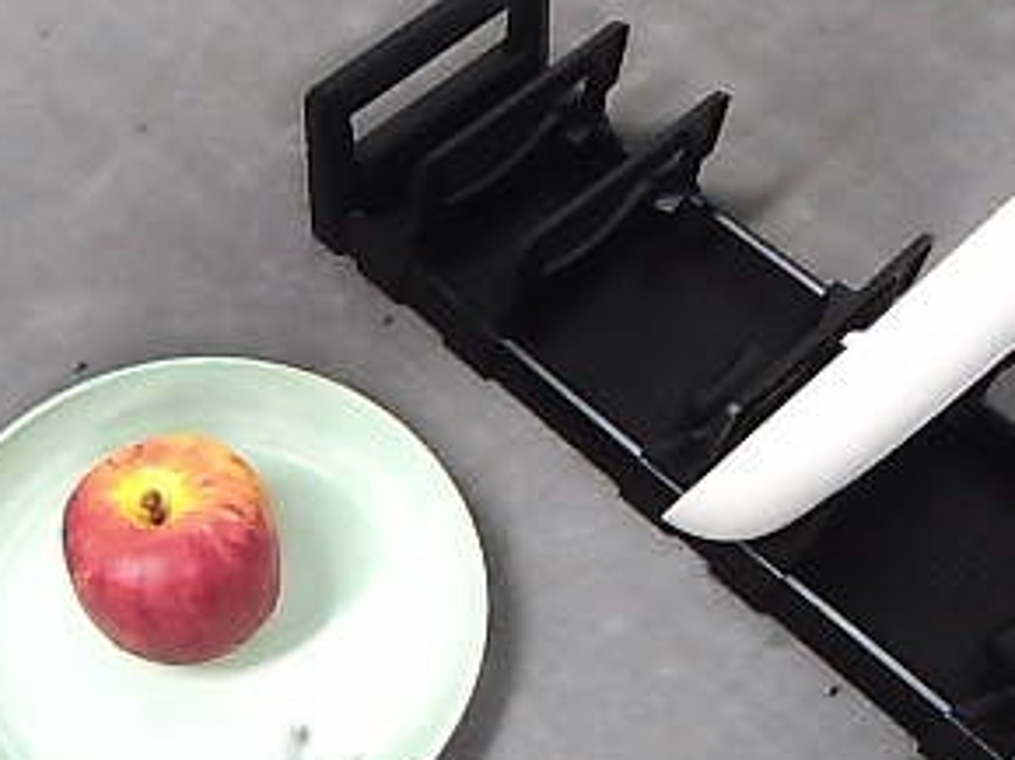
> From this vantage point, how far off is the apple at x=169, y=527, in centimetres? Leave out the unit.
49.8
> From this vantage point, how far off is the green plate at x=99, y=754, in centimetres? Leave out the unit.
52.8
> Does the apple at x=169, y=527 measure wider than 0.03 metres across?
yes
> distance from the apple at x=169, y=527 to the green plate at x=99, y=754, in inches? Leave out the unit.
3.4
